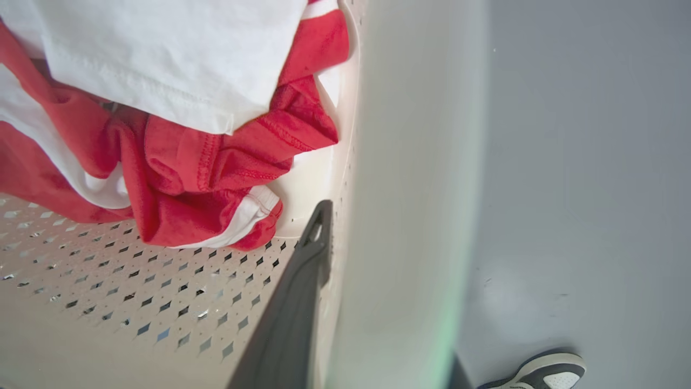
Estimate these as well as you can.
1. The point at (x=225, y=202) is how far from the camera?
6.7 inches
